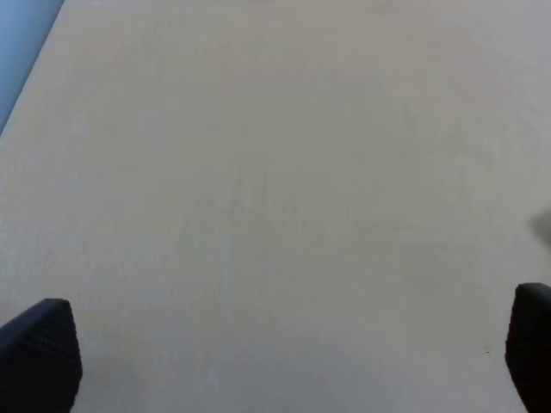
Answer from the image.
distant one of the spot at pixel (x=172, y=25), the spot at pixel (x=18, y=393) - the spot at pixel (x=172, y=25)
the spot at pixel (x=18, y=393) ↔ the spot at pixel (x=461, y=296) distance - 336mm
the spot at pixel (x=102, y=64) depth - 510mm
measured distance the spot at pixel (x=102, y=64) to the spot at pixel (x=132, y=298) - 250mm
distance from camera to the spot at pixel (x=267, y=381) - 347mm
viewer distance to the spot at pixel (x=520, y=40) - 522mm
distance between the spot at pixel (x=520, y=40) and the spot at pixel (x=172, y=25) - 347mm
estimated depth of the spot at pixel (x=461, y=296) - 378mm
